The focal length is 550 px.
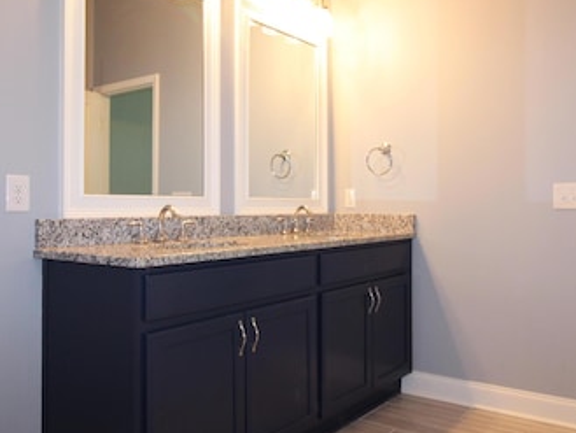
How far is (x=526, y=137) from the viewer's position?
2.60m

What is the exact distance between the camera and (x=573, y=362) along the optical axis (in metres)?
2.51

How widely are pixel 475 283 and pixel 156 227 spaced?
162 cm

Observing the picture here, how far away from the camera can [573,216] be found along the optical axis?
2.50 m

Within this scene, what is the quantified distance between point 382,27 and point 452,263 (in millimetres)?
1379

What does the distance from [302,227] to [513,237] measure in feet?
3.58

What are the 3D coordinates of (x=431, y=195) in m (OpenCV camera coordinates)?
(0.77, -0.12, 2.91)

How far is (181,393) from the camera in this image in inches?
66.9

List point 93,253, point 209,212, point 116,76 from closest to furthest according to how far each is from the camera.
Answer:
point 93,253
point 116,76
point 209,212

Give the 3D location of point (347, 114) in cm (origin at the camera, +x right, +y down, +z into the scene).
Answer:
(36, -60, 321)

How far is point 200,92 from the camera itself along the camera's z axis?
250 centimetres

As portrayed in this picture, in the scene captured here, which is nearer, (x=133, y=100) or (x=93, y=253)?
(x=93, y=253)

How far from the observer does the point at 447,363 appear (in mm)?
2881

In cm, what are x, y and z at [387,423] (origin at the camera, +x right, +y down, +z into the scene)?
(47, 97, 260)

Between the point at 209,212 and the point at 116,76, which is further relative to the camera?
the point at 209,212

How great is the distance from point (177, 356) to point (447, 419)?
154 cm

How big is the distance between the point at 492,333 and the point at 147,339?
1.85 metres

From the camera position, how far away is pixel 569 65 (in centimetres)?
248

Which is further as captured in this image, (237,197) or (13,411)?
(237,197)

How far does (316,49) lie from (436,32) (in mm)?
699

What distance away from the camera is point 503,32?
2.66 metres

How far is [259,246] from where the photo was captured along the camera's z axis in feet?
6.57

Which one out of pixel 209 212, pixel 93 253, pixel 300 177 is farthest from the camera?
pixel 300 177
